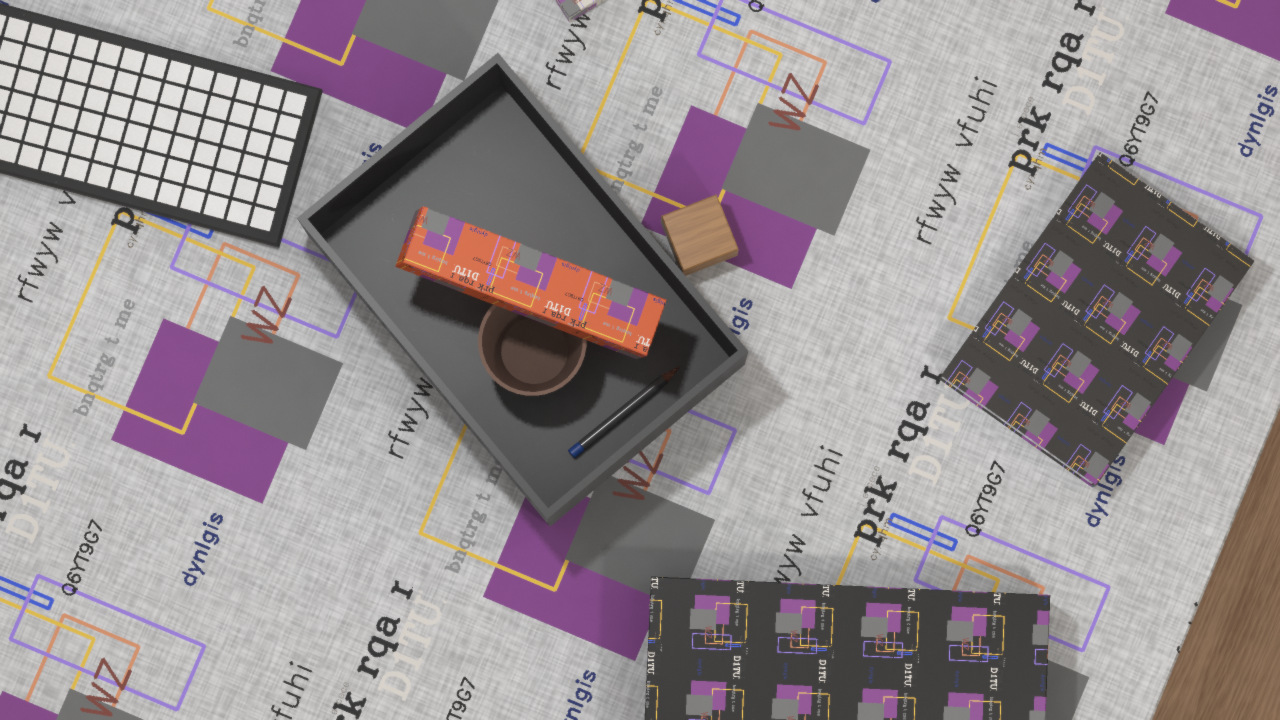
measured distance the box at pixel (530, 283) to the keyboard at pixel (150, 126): 1 foot
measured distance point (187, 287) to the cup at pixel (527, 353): 1 foot
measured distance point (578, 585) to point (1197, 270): 2 feet
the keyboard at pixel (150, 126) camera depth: 12 feet
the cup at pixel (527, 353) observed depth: 12 feet
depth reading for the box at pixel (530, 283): 11 feet
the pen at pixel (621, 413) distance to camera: 12 feet
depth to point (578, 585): 12 feet
